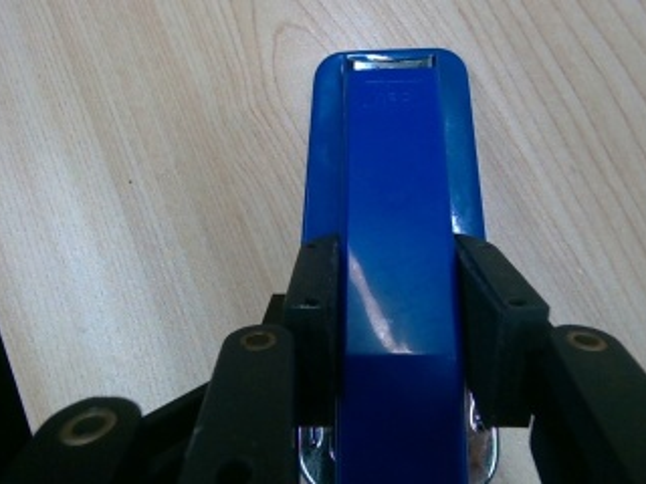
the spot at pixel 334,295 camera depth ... 80 mm
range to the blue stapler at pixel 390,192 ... 91 mm
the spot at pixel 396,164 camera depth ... 93 mm
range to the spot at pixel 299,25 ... 153 mm
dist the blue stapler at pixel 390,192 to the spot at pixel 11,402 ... 208 mm
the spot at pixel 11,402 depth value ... 206 mm
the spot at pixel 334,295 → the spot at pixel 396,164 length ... 33 mm
